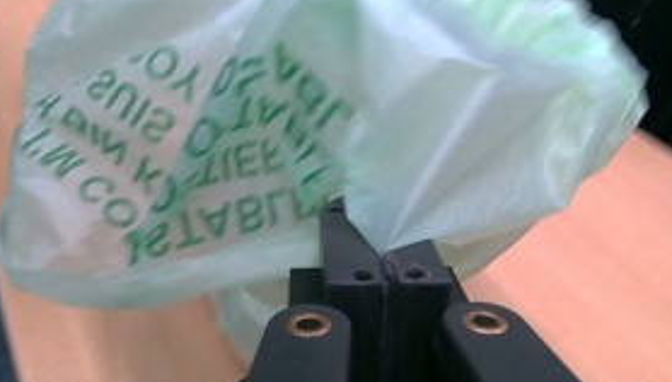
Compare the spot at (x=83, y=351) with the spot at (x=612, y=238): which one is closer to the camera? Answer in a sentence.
Between the spot at (x=83, y=351) and the spot at (x=612, y=238), the one more in the foreground is the spot at (x=83, y=351).
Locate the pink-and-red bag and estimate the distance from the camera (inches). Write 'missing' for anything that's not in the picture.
missing
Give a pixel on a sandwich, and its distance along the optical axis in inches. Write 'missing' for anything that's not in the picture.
missing
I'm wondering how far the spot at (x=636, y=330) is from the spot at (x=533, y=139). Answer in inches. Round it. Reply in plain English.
Straight-line distance, the spot at (x=533, y=139) to the spot at (x=636, y=330): 11 inches.
